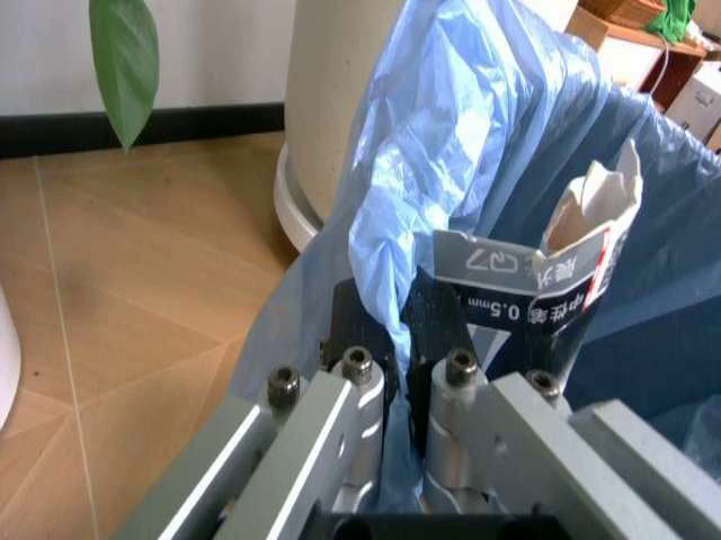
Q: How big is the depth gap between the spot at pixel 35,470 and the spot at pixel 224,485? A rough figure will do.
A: about 35 centimetres
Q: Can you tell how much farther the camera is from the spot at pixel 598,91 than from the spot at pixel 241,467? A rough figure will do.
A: about 9 centimetres
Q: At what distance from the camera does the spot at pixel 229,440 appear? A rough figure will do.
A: about 7 centimetres
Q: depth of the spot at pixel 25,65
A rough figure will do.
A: about 62 centimetres
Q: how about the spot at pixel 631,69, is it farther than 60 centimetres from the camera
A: yes
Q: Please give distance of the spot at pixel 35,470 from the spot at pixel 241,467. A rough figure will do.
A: about 51 centimetres
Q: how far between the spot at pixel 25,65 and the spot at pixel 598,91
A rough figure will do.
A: about 84 centimetres
